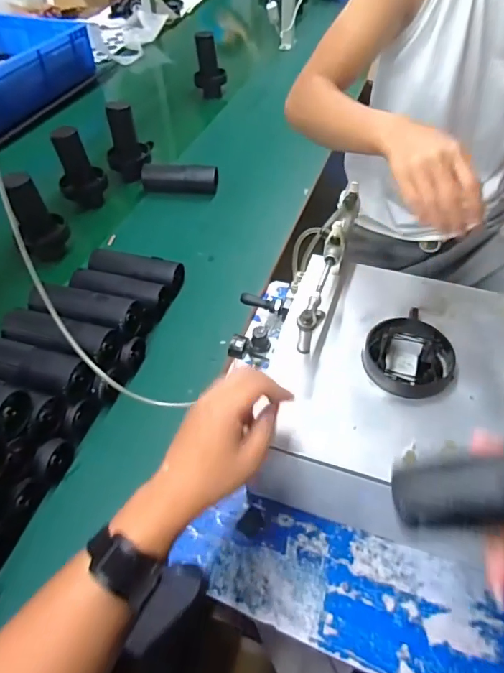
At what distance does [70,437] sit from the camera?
1.998 ft

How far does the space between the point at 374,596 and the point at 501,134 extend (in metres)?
0.74

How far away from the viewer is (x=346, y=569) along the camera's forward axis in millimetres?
542

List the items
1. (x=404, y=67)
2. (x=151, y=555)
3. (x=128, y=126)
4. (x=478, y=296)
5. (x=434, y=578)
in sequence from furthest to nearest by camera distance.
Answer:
(x=128, y=126) → (x=404, y=67) → (x=478, y=296) → (x=434, y=578) → (x=151, y=555)

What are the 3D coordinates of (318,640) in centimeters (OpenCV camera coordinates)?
(7.1, 32.4, 49.9)

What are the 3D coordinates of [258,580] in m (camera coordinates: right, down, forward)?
(0.007, 0.282, 0.539)

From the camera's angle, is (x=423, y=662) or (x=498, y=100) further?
(x=498, y=100)

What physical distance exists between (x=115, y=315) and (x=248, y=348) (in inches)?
8.03

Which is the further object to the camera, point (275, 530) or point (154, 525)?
point (275, 530)

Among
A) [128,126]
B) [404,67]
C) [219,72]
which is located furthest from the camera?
[219,72]

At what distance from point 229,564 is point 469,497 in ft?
1.11

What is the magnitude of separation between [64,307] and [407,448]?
0.47 metres

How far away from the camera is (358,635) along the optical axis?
1.645ft

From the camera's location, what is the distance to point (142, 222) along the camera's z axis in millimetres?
957

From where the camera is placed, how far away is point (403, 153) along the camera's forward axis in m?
0.50

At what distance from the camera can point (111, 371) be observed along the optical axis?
63.9cm

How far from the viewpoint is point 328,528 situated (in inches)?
22.57

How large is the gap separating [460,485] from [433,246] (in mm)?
629

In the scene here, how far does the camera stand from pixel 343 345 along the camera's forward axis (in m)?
0.56

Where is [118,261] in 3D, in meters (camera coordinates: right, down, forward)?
(-0.235, -0.135, 0.796)

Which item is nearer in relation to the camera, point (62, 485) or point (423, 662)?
point (423, 662)

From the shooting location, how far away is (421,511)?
0.33 metres

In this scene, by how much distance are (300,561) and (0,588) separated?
344 mm
